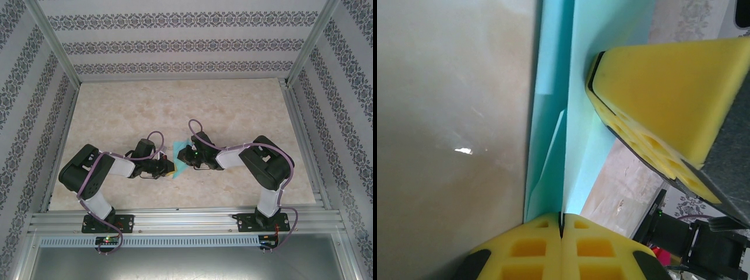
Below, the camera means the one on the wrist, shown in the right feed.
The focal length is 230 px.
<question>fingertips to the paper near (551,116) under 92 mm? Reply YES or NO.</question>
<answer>YES</answer>
